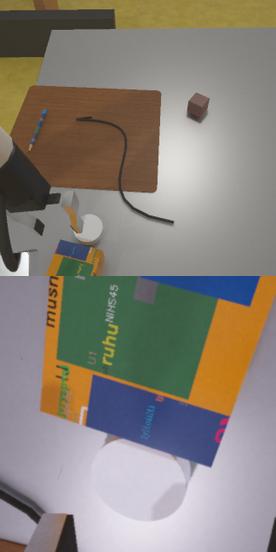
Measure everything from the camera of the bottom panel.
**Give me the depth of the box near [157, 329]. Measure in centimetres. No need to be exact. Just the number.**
13

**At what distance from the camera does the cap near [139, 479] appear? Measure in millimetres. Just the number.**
200

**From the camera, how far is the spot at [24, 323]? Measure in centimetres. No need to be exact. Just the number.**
20

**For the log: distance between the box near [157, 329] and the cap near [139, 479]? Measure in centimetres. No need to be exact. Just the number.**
10

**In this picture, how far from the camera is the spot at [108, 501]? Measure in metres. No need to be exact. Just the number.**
0.21

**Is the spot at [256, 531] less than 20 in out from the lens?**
yes

